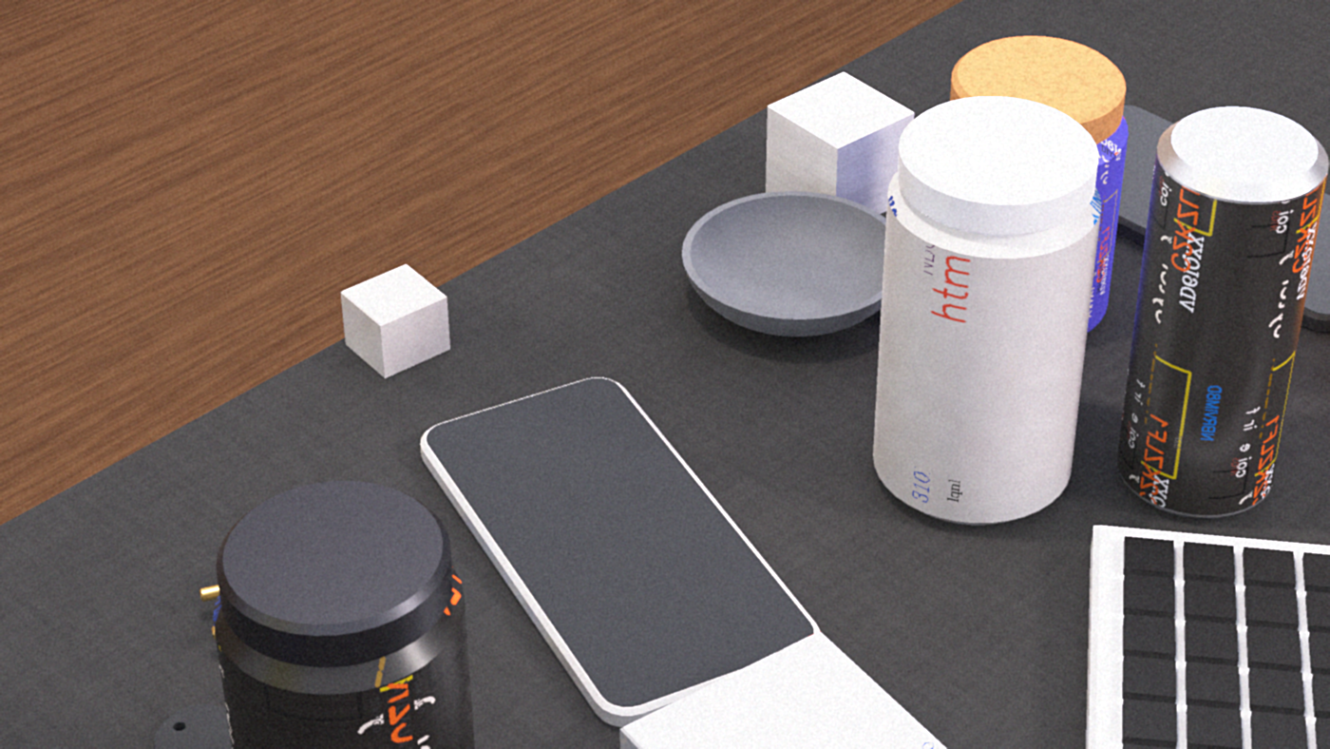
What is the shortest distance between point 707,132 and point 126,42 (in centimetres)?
65.0

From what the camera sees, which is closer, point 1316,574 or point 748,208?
point 1316,574

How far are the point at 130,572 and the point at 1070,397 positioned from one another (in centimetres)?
31.4

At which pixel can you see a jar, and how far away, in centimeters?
(342,624), 65.9 centimeters

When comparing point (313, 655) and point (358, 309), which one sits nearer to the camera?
point (313, 655)

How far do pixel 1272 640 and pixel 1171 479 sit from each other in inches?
3.14

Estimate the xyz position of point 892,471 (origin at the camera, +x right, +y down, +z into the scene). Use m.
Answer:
(0.076, 0.033, 0.871)

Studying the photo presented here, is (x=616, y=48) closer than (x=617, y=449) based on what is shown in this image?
No

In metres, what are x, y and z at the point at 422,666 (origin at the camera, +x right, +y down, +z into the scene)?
(-0.063, 0.076, 0.675)

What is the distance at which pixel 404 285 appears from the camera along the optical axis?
0.94 metres

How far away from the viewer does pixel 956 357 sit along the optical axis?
825mm

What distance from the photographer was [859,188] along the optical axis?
1.01 metres

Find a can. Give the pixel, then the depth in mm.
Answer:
[1219, 309], 817 mm

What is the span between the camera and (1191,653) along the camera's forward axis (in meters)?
0.80

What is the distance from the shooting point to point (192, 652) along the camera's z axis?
824 mm

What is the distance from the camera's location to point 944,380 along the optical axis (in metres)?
0.83

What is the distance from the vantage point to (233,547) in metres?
0.68

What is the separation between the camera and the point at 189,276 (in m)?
2.44

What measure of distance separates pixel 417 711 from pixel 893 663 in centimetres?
19.3
